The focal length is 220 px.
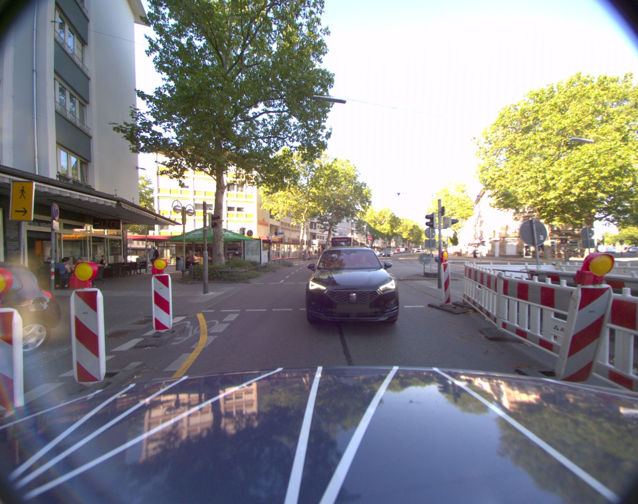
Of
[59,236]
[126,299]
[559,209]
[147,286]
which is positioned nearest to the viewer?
[147,286]

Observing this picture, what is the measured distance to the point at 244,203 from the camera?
32.4 metres

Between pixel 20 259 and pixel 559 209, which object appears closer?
pixel 20 259

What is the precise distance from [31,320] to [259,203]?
104 feet

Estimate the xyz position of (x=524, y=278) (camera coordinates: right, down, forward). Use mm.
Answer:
(4118, 535, 4463)

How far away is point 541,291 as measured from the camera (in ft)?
10.0

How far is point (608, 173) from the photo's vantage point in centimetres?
2170

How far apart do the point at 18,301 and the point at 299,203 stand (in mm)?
32822

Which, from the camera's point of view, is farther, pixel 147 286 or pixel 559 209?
pixel 559 209

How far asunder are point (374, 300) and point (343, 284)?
79cm

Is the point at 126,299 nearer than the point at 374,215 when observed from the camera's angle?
Yes

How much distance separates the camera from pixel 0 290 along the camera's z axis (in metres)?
3.24

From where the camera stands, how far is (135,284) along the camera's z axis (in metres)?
11.3

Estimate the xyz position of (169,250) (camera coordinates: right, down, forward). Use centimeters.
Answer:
(-2216, -25, 3325)

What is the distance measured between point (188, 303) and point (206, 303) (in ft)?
1.92

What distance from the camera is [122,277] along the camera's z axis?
47.0 feet

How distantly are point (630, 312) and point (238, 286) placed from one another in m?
10.8

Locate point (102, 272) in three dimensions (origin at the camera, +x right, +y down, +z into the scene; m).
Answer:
(-9.61, 0.91, 9.98)

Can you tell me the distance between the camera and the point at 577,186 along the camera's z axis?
22.6 m

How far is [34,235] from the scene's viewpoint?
947 cm

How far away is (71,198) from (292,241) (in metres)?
33.4

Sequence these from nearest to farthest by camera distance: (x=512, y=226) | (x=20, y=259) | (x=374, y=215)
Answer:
1. (x=20, y=259)
2. (x=512, y=226)
3. (x=374, y=215)

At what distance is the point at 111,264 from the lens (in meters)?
13.5
